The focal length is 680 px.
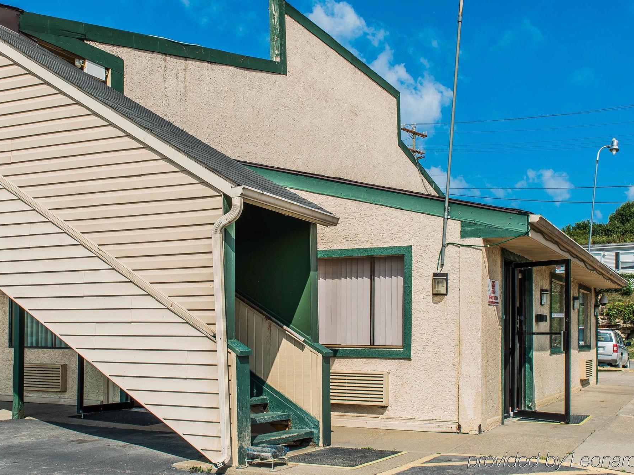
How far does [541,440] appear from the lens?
8.52 meters

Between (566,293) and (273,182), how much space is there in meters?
4.61

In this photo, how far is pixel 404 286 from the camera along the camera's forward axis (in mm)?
9624

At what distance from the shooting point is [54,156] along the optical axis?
760 cm

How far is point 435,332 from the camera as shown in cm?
934

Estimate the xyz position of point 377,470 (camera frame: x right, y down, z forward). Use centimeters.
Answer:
(58, 224, 659)

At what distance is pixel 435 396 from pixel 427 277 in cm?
160

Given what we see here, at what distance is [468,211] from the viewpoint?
9.16 m

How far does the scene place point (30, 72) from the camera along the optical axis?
7.77 meters

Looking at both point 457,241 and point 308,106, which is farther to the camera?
point 308,106

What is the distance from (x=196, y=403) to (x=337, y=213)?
4148mm

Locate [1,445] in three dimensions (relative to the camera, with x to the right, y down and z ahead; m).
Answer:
(-3.69, 2.43, 7.92)

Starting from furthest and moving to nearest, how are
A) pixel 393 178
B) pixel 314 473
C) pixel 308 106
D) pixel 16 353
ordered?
pixel 393 178 > pixel 308 106 > pixel 16 353 > pixel 314 473

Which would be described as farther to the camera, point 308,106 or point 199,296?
point 308,106

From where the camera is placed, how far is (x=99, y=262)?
7.39 metres

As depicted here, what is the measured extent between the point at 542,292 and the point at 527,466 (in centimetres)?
596

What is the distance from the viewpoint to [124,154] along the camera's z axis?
23.8 ft

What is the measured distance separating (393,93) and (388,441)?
10.2m

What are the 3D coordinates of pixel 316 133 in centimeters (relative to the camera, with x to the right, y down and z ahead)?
(-2, -210, 1382)

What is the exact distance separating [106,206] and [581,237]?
63.7 m

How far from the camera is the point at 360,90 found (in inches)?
604

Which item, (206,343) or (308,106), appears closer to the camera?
(206,343)

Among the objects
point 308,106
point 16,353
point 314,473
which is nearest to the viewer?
point 314,473
